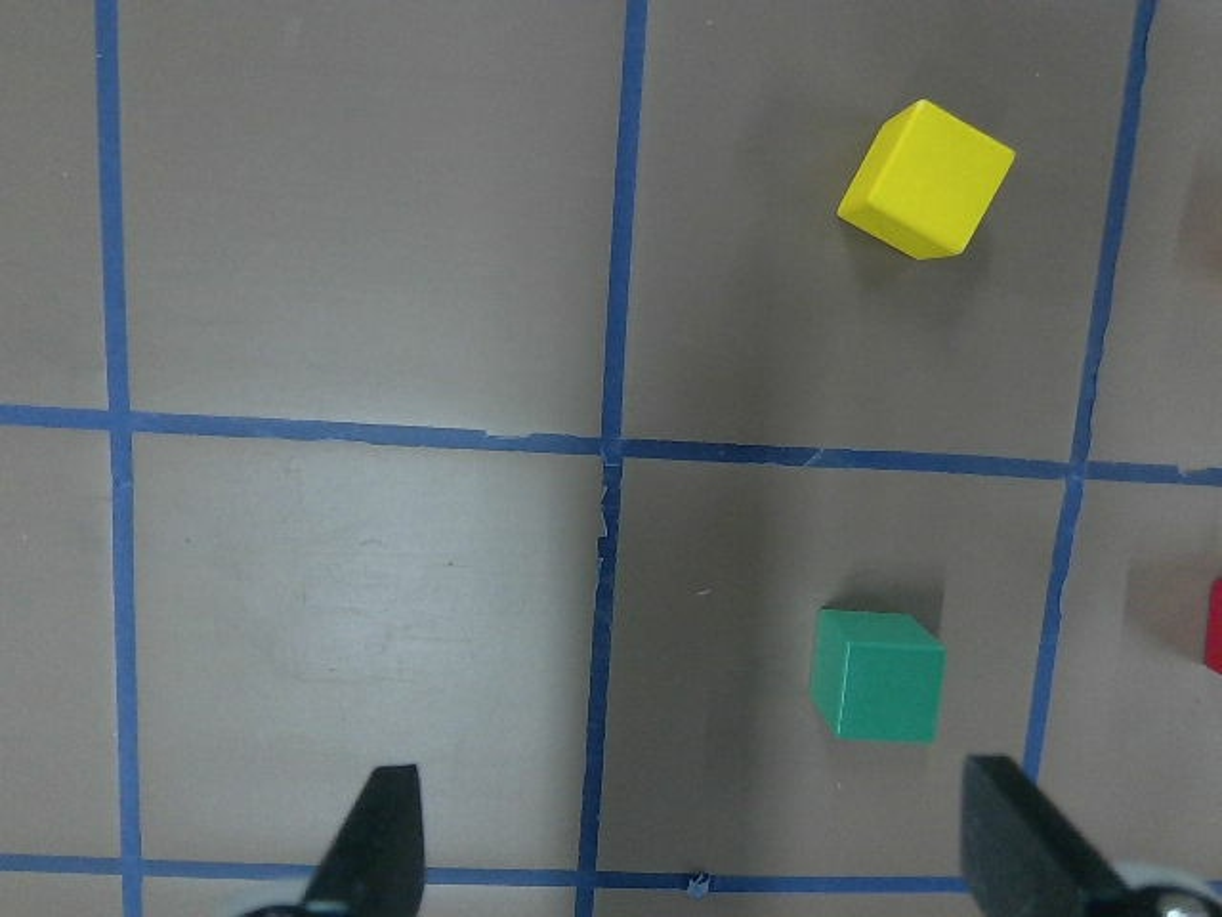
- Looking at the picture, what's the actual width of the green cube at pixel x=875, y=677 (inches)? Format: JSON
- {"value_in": 2.5}
